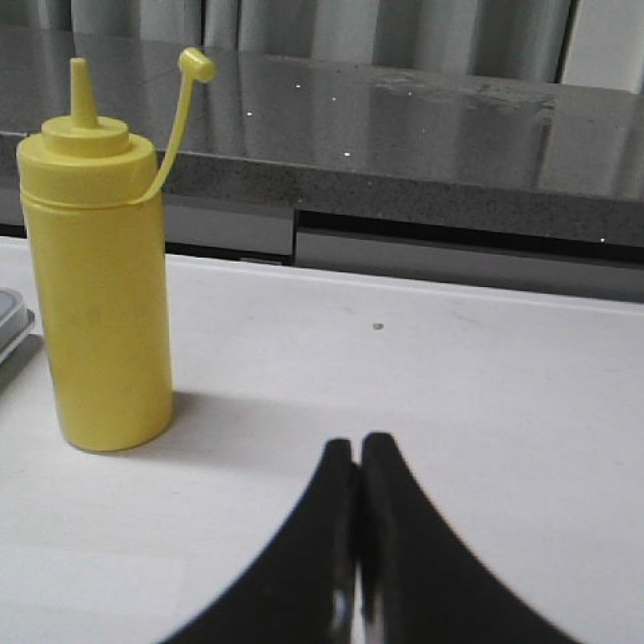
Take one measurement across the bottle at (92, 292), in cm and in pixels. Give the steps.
Real span ≈ 17.5 cm
Edges: (74, 446), (114, 118)
Span in pixels = √((114 - 74)² + (446 - 118)²) = 330 px
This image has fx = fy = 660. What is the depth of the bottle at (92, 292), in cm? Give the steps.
Distance = focal length × real span / span in pixels = 660 × 17.5 / 330 = 35.0 cm
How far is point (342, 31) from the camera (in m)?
1.096
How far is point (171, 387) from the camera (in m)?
0.387
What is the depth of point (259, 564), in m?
0.077
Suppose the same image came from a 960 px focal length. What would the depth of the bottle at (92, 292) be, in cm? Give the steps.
Distance = focal length × real span / span in pixels = 960 × 17.5 / 330 = 50.9 cm
